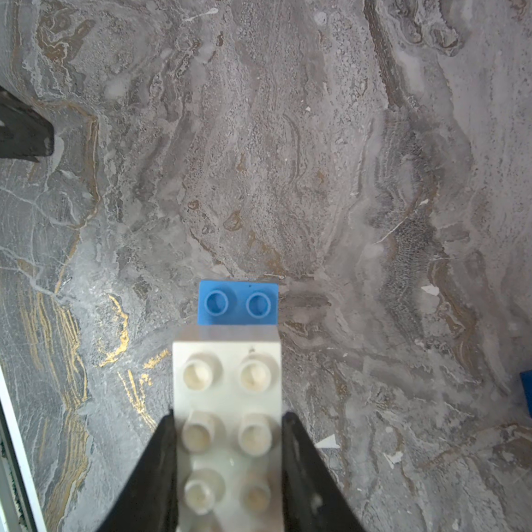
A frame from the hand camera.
For the fingertips to be even with the light blue brick at (237, 301), the arm must advance 2.9 cm.
For the fingers to line up with the white brick at (227, 361), the hand should shift 0.2 cm left.
Only counting the approach direction, the white brick at (227, 361) is forward of the fingertip plane by 0.5 cm.
Lining the jaws up with the light blue brick at (237, 301) requires a translation of 0.1 cm right and 2.6 cm up.
